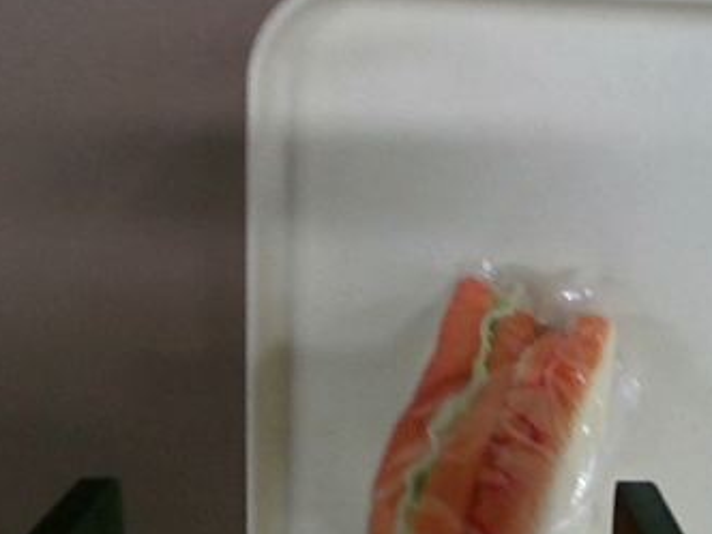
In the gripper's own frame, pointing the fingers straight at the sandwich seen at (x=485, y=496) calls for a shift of 2.5 cm to the right and 2.3 cm down.
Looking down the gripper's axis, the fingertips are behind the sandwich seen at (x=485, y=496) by 4.1 cm.
